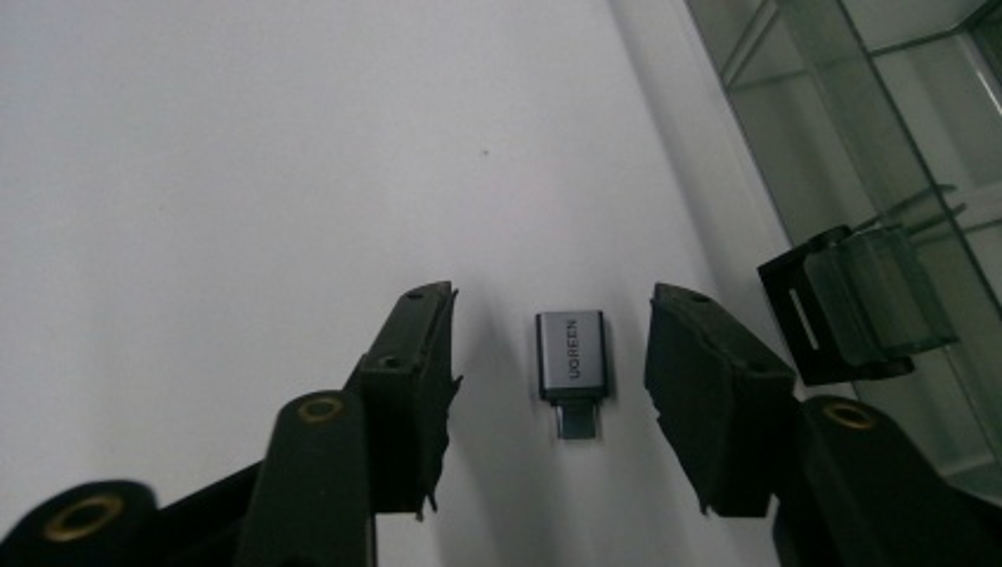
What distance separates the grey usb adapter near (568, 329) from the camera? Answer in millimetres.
I'd estimate 108 millimetres.
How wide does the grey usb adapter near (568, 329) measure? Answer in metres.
About 0.014 metres across.
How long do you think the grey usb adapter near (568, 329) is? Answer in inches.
1.0 inches or so.
